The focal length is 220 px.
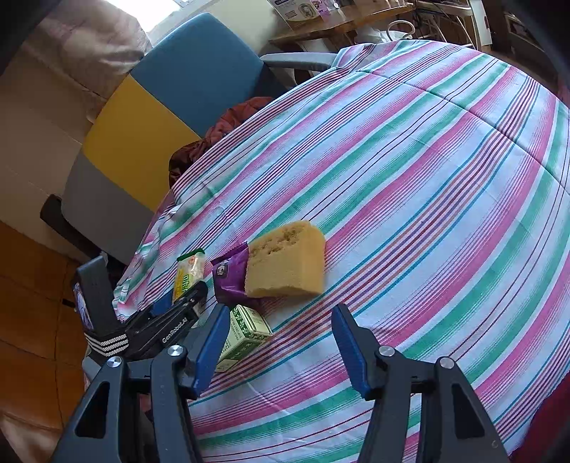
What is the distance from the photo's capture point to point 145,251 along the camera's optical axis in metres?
0.36

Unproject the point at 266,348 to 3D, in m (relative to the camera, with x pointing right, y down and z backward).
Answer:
(-0.013, 0.092, -0.186)

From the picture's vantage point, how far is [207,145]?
0.47 metres

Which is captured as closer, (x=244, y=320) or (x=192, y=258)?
(x=244, y=320)

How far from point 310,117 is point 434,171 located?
0.651 feet

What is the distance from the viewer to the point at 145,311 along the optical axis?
22.6 centimetres

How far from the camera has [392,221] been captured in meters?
0.17

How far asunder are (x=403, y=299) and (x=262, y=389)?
143mm

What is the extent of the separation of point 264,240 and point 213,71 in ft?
2.46

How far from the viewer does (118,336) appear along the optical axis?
0.13 m

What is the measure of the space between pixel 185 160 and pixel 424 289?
0.58 meters

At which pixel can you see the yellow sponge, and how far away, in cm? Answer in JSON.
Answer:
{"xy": [289, 262], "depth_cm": 16.9}

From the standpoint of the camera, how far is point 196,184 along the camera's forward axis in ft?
1.12

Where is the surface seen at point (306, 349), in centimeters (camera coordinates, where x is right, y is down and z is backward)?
(2.2, 8.3, -16.6)

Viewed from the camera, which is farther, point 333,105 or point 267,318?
point 333,105

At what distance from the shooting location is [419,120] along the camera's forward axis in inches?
7.17

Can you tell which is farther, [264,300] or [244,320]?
[264,300]

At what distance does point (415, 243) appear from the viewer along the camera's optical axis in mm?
151
